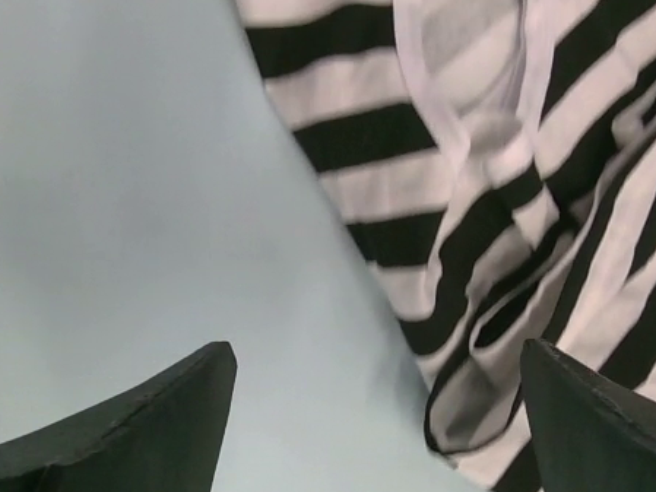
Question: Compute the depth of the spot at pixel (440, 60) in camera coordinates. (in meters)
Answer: 0.230

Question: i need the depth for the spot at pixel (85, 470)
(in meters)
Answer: 0.077

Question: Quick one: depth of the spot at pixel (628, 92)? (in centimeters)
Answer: 24.7

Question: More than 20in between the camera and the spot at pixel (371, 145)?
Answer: no

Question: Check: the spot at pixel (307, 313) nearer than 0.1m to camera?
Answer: no

